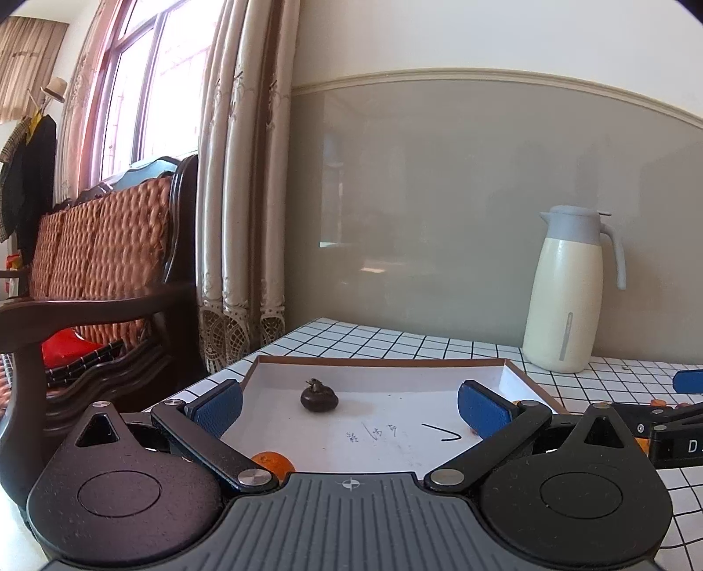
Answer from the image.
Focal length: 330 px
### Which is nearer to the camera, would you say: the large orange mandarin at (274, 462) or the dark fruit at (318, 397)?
The large orange mandarin

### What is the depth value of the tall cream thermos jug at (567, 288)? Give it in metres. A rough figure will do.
0.44 m

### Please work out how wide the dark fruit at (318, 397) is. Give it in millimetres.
41 mm

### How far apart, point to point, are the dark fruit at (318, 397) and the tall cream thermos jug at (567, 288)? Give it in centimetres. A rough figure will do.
41 cm

